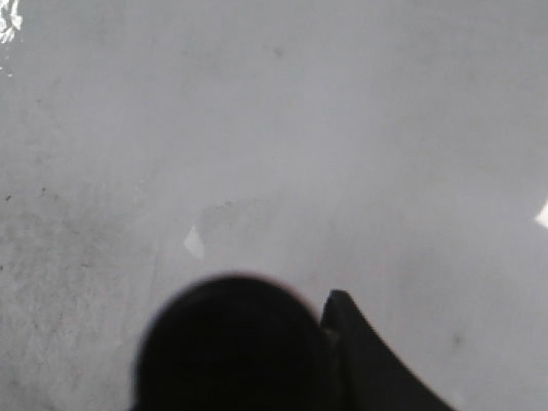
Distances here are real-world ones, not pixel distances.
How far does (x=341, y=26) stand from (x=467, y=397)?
0.19 meters

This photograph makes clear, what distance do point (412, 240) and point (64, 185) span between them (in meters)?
0.19

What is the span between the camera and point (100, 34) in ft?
1.02

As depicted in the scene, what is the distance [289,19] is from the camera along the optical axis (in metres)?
0.28

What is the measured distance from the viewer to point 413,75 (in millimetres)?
244

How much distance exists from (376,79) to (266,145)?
6.4cm

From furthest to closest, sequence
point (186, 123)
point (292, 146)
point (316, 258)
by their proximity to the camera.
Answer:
point (186, 123), point (292, 146), point (316, 258)

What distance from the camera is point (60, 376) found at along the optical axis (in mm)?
236

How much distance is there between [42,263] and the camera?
0.26 m

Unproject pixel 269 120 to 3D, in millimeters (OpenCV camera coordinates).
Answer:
(-2, -44, 257)

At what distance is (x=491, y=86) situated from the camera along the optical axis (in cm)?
23.1

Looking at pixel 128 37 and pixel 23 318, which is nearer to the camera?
pixel 23 318

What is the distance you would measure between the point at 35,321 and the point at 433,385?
187 millimetres

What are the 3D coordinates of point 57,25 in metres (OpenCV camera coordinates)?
(-0.140, -0.117, 0.326)

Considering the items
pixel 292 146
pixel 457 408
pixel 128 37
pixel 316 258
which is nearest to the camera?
pixel 457 408

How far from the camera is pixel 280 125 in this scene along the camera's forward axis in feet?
0.83

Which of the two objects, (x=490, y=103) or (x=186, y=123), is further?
(x=186, y=123)

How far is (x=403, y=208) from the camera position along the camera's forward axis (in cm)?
22.2

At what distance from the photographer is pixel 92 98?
0.967 feet

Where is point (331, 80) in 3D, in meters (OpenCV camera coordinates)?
(0.030, -0.064, 0.256)

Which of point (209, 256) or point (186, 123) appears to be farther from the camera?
point (186, 123)

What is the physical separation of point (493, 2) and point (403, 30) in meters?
0.04

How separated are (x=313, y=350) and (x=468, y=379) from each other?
0.12m
